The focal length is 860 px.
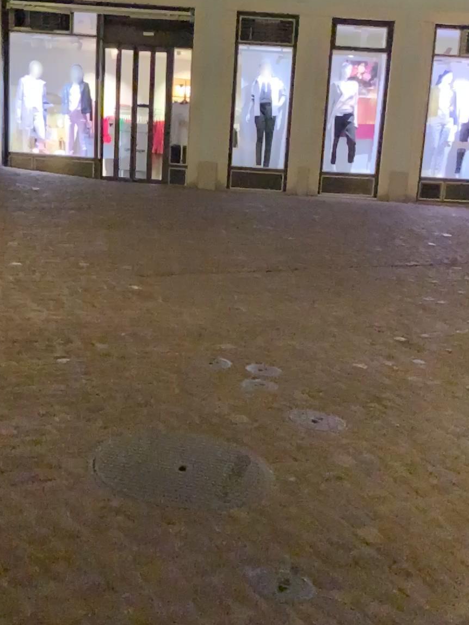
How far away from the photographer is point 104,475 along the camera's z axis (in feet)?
10.4

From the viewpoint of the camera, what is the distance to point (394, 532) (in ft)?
9.93

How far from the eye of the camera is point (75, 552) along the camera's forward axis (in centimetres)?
260

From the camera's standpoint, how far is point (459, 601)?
2617 millimetres

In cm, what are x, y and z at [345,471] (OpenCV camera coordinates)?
(45, 65, 350)

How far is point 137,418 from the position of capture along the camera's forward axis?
3783 millimetres

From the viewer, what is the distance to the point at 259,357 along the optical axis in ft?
16.0

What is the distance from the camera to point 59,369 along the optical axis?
429 centimetres

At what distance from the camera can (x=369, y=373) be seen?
15.7ft

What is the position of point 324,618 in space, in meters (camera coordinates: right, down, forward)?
(0.26, 0.87, 2.42)

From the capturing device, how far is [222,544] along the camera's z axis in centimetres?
279

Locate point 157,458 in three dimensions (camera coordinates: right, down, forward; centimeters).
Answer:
(-30, 58, 338)
